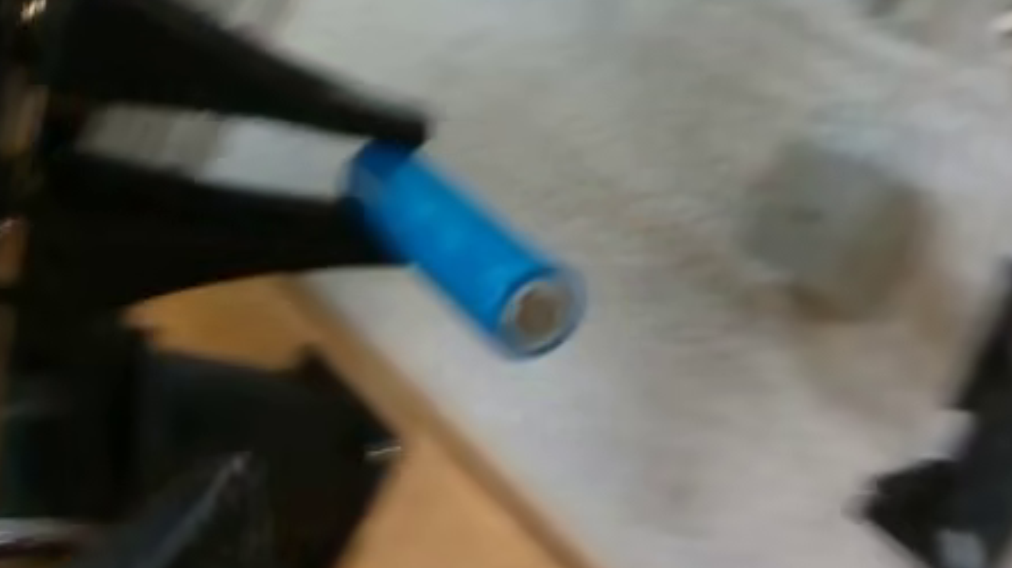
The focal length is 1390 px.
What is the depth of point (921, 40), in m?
0.43
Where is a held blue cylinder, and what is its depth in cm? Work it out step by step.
Pixel: (465, 246)
Endpoints: (433, 286), (487, 214)
Size in the image = sqrt((487 - 433)**2 + (286 - 214)**2) = 90 px
True size ~ 1.5 cm
Depth = focal length * true size / size in the image = 1390 * 1.5 / 90 = 23.2 cm
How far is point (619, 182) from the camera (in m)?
0.50
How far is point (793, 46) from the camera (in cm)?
46.5
